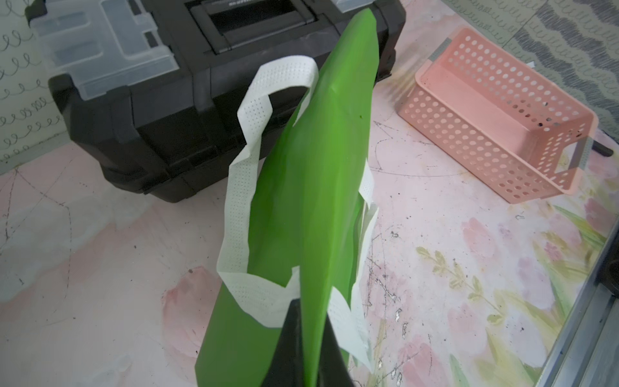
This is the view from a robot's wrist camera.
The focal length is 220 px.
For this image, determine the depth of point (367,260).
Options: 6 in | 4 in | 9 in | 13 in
13 in
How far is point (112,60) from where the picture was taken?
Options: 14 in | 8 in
8 in
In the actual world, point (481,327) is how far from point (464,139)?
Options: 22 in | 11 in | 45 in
11 in
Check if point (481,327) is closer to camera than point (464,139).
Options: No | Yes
Yes
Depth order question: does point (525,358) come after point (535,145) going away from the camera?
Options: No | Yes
No
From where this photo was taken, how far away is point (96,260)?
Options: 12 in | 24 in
12 in
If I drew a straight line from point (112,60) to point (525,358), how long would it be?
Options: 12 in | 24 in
24 in
